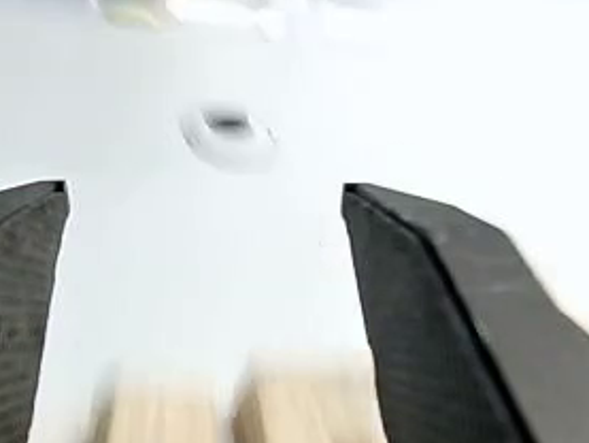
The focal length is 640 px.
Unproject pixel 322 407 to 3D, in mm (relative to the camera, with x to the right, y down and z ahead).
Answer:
(7, 56, 207)

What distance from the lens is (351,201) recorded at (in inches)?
3.82

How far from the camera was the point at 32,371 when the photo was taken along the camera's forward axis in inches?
3.36

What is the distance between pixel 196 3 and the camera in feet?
1.710

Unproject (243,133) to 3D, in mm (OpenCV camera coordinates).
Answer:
(-30, -52, 376)

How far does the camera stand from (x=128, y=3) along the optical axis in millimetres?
494

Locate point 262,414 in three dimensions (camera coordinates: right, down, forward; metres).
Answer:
(-0.010, 0.058, 0.204)

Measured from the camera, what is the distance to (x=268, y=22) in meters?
0.520

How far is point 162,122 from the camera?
0.366 m

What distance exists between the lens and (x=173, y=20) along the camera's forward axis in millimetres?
484

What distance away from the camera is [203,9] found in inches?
20.13

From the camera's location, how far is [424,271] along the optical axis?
73mm
